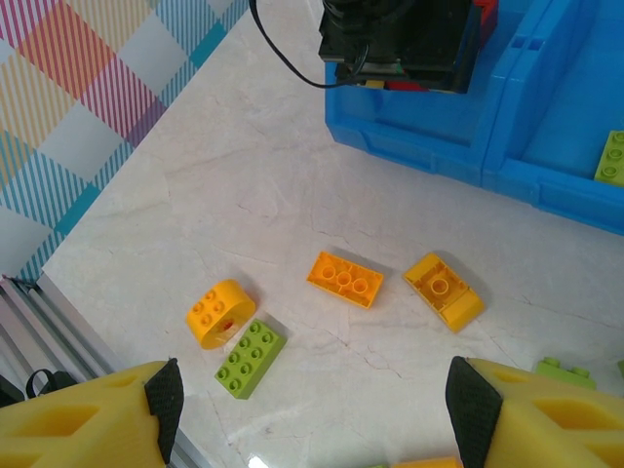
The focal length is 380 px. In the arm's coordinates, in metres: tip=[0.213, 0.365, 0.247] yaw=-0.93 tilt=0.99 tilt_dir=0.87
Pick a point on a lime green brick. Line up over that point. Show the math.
Lime green brick: pixel (609, 171)
Going straight down, the gripper lands at: (419, 420)
Offset right in the image: about 0.168 m
Offset up in the image: about 0.164 m
Image right, in the arm's axes = (cos(yaw), sin(yaw)) = (cos(-0.93), sin(-0.93)) = (0.598, -0.802)
Image up, in the arm's axes = (-sin(yaw), cos(yaw)) = (0.802, 0.598)
Move = offset right * image right + offset up * image up = 0.168 * (0.598, -0.802) + 0.164 * (0.802, 0.598) = (0.232, -0.037) m
New position = tip + move = (0.213, 0.365) + (0.232, -0.037) = (0.445, 0.328) m
Distance to move = sqrt(0.232^2 + (-0.037)^2) = 0.235 m
Lined up to begin with (within 0.02 m)? 0.235 >= 0.02, so no
